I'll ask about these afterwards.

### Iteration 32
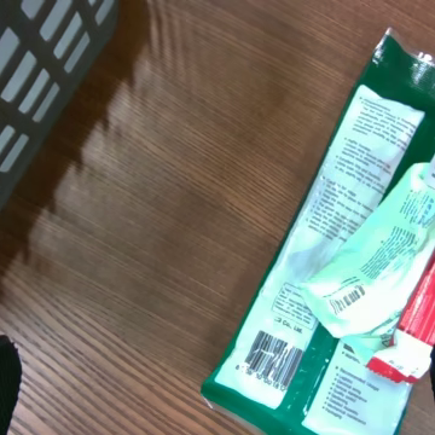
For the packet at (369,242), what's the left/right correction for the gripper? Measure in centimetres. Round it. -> Close to 9cm right.

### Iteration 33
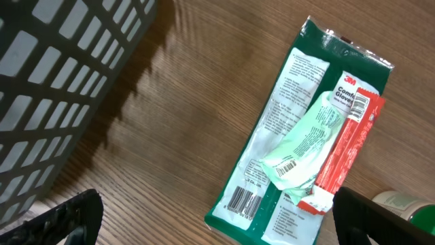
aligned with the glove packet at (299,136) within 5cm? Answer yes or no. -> No

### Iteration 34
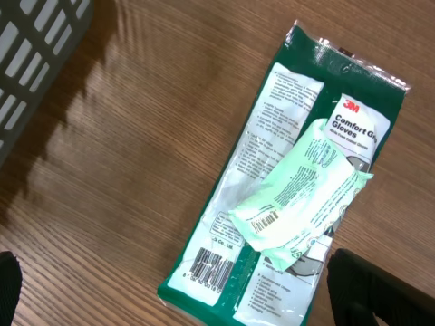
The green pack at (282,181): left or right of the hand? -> Pretty sure it's right.

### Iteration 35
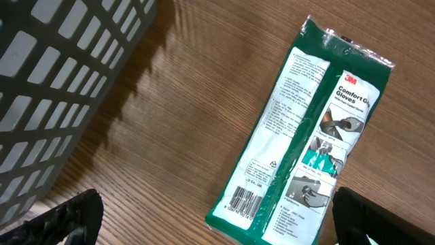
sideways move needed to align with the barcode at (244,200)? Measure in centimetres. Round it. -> Something like 3cm right.
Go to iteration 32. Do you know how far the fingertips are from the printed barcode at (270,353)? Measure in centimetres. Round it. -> Close to 19cm.
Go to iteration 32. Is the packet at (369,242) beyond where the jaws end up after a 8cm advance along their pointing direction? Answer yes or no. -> Yes
